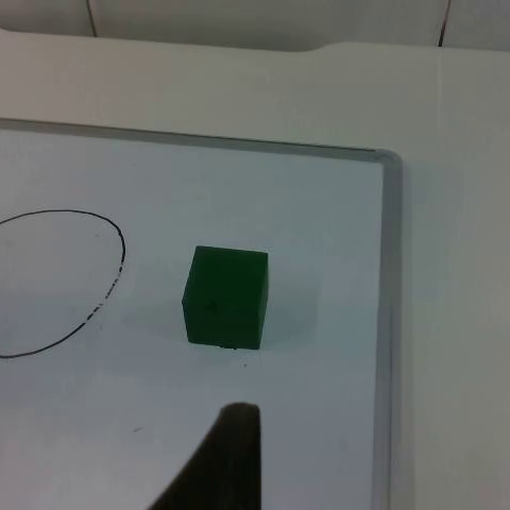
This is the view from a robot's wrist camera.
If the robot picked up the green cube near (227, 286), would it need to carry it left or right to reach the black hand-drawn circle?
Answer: left
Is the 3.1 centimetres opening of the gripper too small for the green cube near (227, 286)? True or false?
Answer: True
